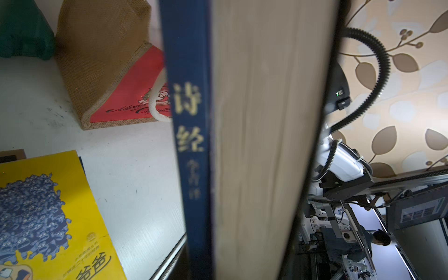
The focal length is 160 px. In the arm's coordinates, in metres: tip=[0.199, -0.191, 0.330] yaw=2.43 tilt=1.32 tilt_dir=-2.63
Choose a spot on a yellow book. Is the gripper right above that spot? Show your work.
Yellow book: pixel (48, 206)
Going straight down, the gripper lands at: (96, 250)
Gap right in the image ≈ -0.063 m
Gap up in the image ≈ 0.033 m
Image right, in the arm's axes = (cos(yaw), sin(yaw)) = (cos(2.43), sin(2.43)) = (-0.757, 0.653)
Image up, in the arm's axes = (-sin(yaw), cos(yaw)) = (-0.653, -0.757)
Move = gap right * image right + gap up * image up = -0.063 * (-0.757, 0.653) + 0.033 * (-0.653, -0.757) = (0.026, -0.066) m
New position = tip + move = (0.199, -0.191) + (0.026, -0.066) = (0.225, -0.257) m
Distance to move = sqrt(0.026^2 + (-0.066)^2) = 0.071 m
Lined up (within 0.02 m)? 0.071 >= 0.02, so no
